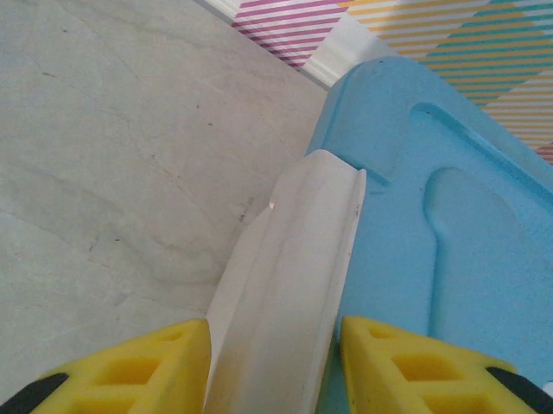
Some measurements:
Prompt: The blue lid @ column 449, row 224 is it farther from camera than point column 93, row 400?
Response: Yes.

Prompt: Estimate the distance between the camera and point column 50, row 105. (in centimetres)
Response: 24.5

Prompt: Which sits closer to the camera, point column 295, row 377 or point column 391, row 16, in this frame?
Response: point column 295, row 377

